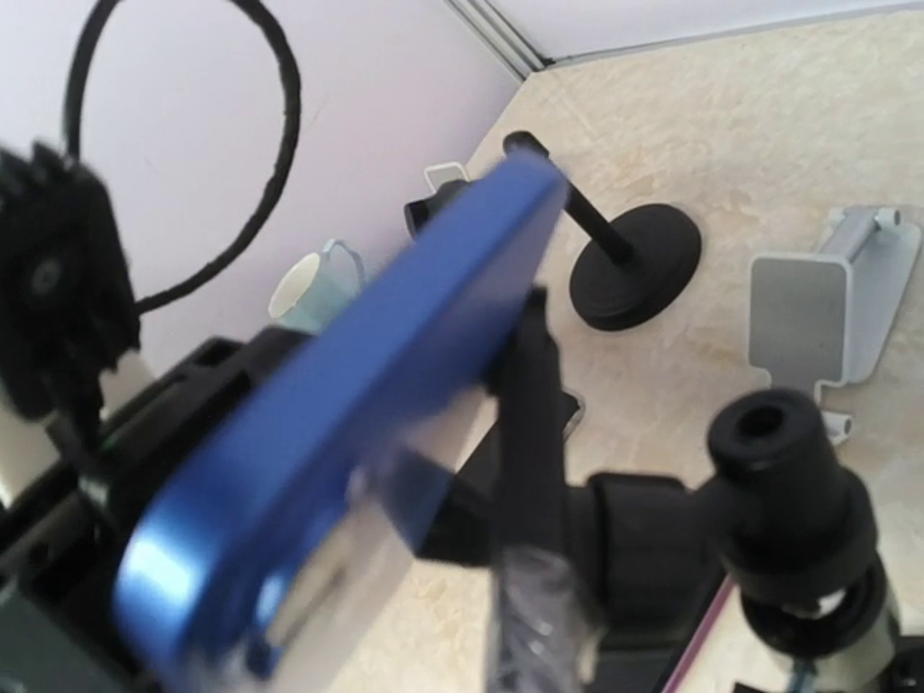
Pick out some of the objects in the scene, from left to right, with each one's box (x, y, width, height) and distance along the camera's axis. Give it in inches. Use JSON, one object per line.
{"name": "light blue mug", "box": [269, 240, 98, 94], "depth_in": 28.5}
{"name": "black round-base stand", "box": [569, 205, 133, 126], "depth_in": 21.5}
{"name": "silver phone stand", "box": [748, 206, 173, 237], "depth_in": 14.0}

